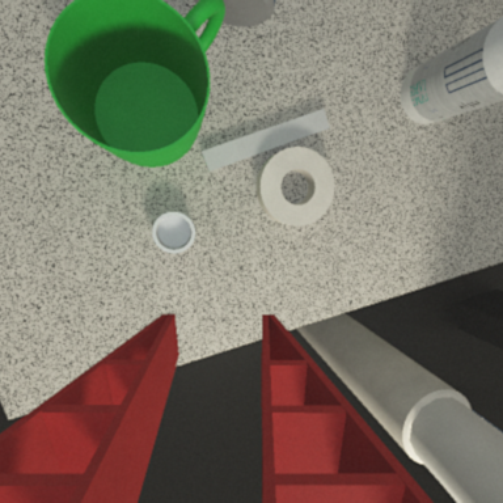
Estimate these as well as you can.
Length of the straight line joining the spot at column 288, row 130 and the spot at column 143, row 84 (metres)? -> 0.126
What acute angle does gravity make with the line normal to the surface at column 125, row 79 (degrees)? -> 0
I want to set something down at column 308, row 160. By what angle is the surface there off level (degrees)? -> 0
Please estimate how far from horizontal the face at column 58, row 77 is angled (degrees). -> 90
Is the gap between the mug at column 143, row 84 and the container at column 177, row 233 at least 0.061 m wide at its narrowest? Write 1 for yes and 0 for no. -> 0
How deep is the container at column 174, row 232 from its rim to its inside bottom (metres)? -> 0.012
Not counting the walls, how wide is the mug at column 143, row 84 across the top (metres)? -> 0.084
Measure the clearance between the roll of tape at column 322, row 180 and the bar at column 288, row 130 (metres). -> 0.004
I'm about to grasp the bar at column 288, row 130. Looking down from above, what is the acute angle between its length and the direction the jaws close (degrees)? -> 21
